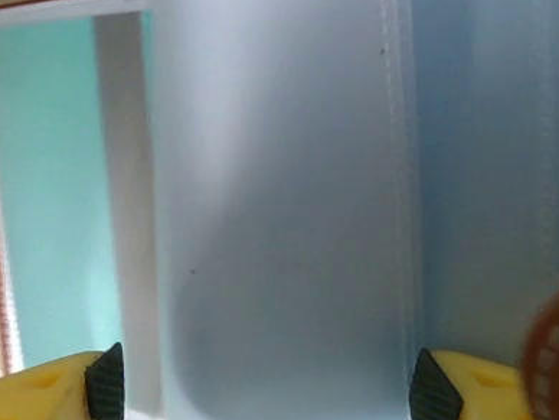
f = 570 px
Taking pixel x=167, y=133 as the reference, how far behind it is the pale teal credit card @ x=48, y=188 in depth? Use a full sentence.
The pale teal credit card @ x=48, y=188 sits deeper in the scene than pixel x=167, y=133, by 0.039 m.
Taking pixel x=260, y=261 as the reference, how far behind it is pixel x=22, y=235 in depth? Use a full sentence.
Pixel x=22, y=235 sits deeper in the scene than pixel x=260, y=261, by 0.050 m.
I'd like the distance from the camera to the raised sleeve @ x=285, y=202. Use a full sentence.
The estimated depth of the raised sleeve @ x=285, y=202 from the camera is 0.086 m.
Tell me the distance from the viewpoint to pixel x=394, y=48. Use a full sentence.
Along the camera's viewing axis, pixel x=394, y=48 is 0.079 m out.
